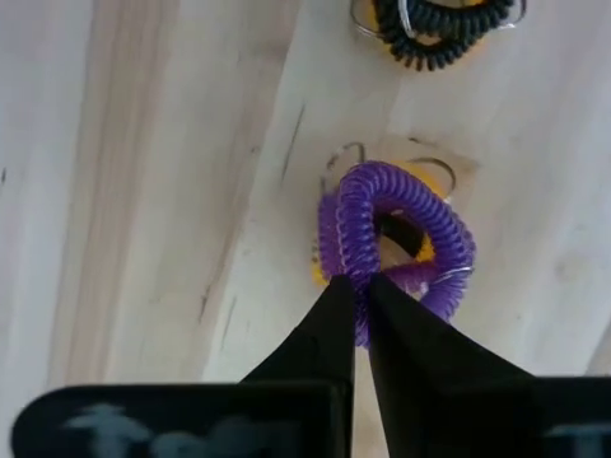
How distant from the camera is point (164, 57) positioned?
162mm

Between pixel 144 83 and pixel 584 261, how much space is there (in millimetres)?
203

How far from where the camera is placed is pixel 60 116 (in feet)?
0.549

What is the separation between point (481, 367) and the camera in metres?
0.060

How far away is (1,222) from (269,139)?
0.382 ft

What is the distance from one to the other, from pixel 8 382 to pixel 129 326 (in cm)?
6.3

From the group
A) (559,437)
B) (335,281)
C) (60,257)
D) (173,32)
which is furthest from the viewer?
(60,257)

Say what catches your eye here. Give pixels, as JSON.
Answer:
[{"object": "purple coiled-cord keychain", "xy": [396, 242]}]

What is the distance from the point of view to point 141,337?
0.189 meters

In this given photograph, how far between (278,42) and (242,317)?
116mm

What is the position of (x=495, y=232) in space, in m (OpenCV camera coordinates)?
(0.083, 0.001, 0.177)

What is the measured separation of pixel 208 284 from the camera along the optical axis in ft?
0.602

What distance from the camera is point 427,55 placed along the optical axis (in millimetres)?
144

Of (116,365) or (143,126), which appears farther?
(116,365)

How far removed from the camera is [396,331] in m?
0.074

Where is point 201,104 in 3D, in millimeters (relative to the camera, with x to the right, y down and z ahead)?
(-41, -49, 166)

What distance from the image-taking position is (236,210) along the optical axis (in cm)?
17.6

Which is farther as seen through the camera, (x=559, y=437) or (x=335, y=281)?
(x=335, y=281)
